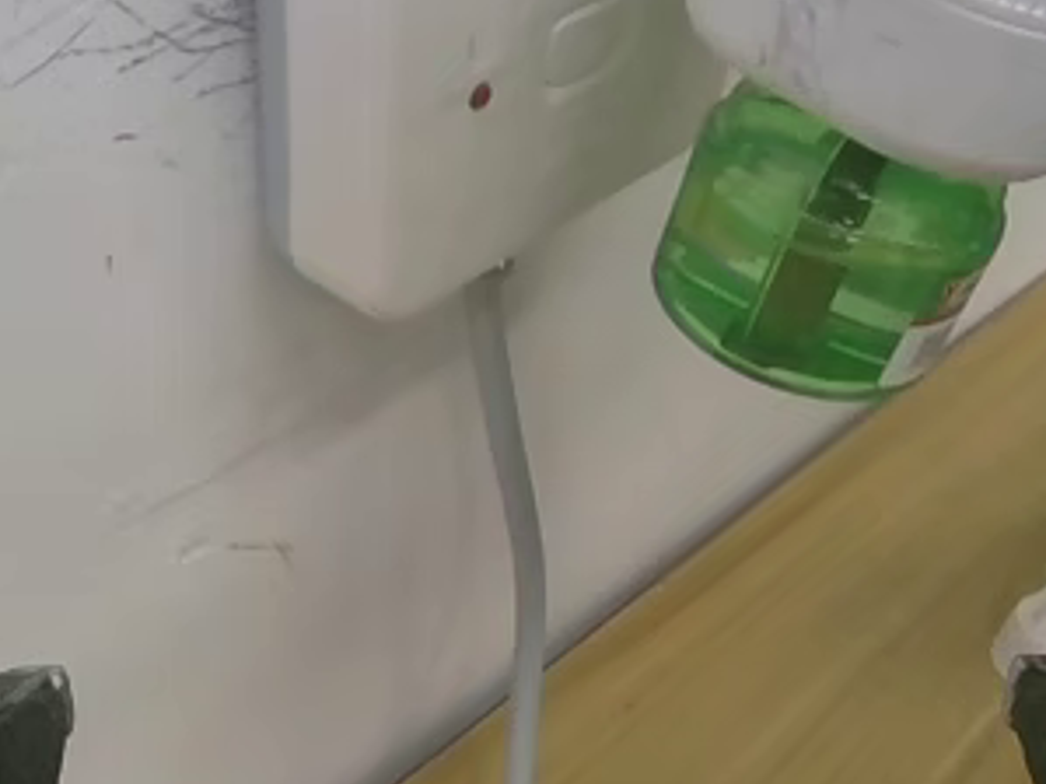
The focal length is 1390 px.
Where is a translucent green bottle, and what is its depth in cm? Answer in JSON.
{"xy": [820, 260], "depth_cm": 17.7}
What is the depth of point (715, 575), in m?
0.424
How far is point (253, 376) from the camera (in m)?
0.240
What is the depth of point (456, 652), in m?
0.362
